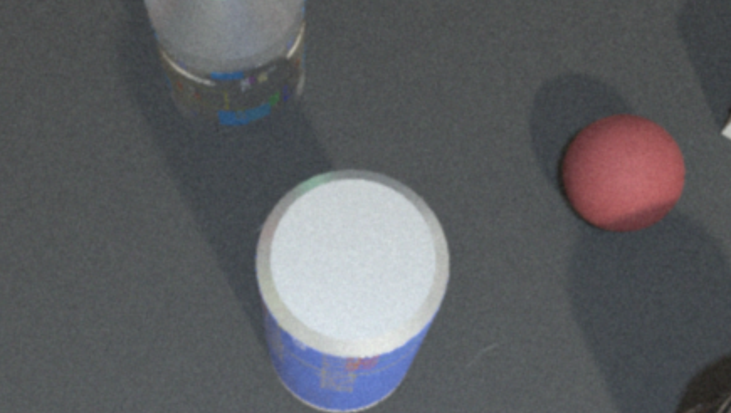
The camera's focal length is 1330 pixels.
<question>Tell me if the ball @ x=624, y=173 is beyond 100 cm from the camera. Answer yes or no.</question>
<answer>No.</answer>
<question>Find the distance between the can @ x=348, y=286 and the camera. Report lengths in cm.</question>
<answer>36 cm.</answer>
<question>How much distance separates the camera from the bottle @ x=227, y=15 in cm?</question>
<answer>42 cm.</answer>
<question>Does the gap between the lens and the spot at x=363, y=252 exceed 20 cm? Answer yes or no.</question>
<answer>Yes.</answer>
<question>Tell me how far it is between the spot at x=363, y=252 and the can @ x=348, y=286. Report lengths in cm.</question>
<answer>1 cm.</answer>
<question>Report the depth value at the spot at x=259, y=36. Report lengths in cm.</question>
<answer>43 cm.</answer>
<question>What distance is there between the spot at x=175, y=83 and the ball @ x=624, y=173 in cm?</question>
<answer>16 cm.</answer>
